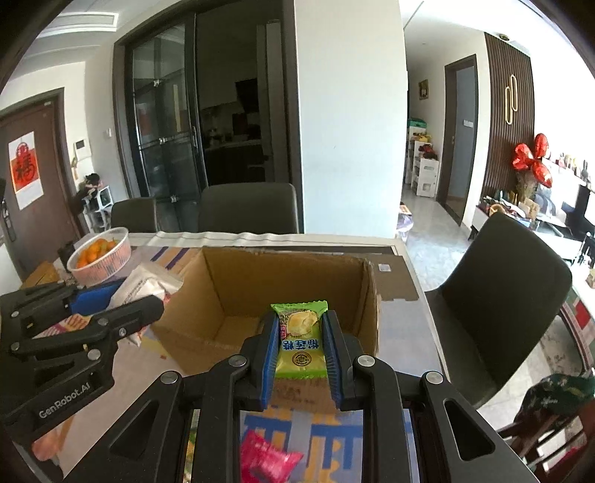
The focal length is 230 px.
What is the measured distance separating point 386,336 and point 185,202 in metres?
1.808

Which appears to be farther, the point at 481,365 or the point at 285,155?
the point at 285,155

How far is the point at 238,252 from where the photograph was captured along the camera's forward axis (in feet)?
0.973

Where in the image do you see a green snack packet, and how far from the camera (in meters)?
(300,341), 0.102 meters

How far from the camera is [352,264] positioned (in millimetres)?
272

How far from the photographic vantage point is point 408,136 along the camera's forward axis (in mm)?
3090

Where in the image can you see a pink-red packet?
(266, 461)

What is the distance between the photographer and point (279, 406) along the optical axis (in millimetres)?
249

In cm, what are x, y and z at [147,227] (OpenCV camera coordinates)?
(-61.1, -11.4, 75.9)

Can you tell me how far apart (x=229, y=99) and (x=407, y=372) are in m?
3.840

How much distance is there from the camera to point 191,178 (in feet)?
5.072

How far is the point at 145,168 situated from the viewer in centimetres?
153.4

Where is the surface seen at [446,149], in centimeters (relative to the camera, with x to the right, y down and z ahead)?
(206.1, -151.1, 251.9)

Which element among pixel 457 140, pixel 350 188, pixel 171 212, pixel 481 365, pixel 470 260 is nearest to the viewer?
pixel 481 365

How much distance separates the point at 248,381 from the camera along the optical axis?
6.8 centimetres

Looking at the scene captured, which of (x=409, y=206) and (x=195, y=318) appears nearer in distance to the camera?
(x=195, y=318)

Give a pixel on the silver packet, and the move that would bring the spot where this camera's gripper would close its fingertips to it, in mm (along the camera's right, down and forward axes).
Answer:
[143, 284], offset (-110, -17, 1)

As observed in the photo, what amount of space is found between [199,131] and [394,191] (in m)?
1.349

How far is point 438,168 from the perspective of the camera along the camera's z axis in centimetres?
274.2

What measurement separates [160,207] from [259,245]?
1.656 m
